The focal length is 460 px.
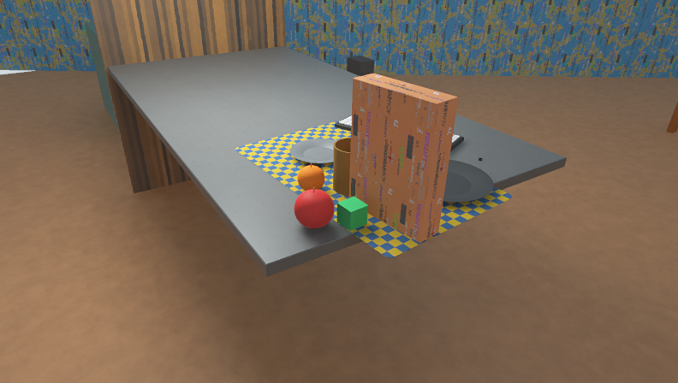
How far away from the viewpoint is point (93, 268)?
178.7cm

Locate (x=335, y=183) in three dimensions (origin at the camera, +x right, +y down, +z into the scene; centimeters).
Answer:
(-0.8, -1.9, 103.2)

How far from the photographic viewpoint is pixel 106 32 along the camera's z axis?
195.2 centimetres

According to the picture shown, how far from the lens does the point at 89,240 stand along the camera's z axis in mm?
1952

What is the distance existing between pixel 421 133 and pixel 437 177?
3.54 inches

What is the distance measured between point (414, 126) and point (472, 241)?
4.383ft

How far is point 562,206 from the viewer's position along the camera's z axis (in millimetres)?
2280

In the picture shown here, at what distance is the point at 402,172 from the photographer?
844mm

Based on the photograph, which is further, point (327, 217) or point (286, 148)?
point (286, 148)

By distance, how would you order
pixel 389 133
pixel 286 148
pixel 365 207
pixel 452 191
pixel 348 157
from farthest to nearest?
pixel 286 148 > pixel 452 191 > pixel 348 157 > pixel 365 207 > pixel 389 133

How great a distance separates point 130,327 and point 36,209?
3.487ft

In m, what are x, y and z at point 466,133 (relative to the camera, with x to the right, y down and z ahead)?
(0.378, -0.172, 1.366)

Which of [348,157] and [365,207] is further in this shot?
[348,157]

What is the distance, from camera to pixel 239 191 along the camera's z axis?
1.03 meters

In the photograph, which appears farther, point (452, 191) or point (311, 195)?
point (452, 191)

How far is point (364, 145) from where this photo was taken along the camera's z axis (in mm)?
901

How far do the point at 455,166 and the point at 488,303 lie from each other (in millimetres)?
745

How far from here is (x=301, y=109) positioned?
1534 millimetres

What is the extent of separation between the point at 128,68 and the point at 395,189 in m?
1.60

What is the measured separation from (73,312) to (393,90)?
4.654ft

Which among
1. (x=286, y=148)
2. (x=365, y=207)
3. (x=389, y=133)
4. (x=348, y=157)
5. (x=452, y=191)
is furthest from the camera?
(x=286, y=148)

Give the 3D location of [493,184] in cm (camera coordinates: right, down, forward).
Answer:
(35.3, -1.7, 105.0)

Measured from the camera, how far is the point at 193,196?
7.559 ft
